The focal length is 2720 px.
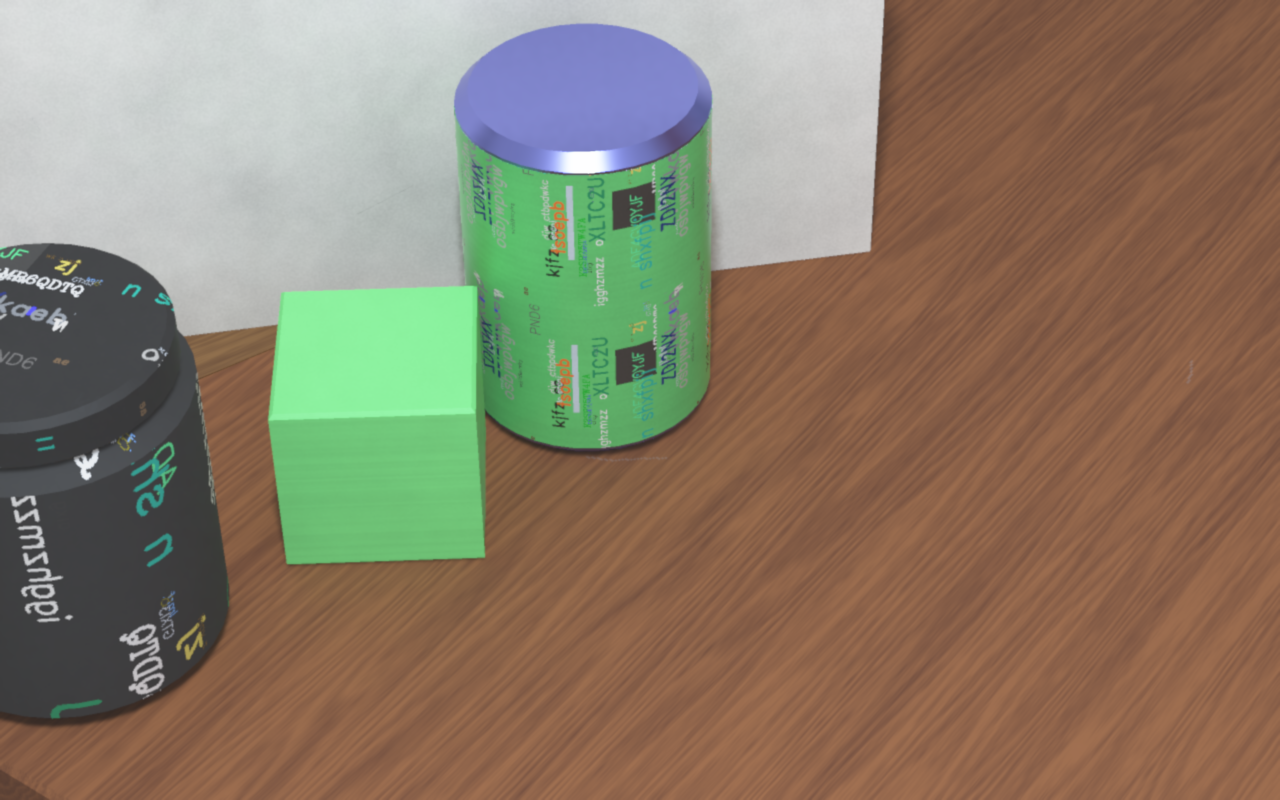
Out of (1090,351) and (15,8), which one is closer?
(15,8)

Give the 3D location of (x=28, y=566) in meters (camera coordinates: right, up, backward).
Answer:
(-0.156, -0.043, -0.696)

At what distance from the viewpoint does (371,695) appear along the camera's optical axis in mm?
745

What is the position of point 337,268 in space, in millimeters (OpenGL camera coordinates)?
(-96, 42, -860)

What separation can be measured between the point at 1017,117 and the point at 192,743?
0.388m

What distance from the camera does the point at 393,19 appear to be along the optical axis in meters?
0.805

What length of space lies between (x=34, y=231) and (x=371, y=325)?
0.405ft

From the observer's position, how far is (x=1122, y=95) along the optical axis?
96.5 cm

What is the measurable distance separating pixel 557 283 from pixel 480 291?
0.105 ft

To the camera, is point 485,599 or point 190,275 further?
point 190,275

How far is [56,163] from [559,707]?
0.754 ft

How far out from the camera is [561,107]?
767mm

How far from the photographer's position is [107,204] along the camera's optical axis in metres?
0.828

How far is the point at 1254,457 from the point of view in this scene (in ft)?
2.679

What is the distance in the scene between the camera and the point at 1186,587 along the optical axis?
77.4cm

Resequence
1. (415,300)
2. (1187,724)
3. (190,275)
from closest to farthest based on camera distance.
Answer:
1. (1187,724)
2. (415,300)
3. (190,275)

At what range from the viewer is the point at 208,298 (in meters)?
0.858
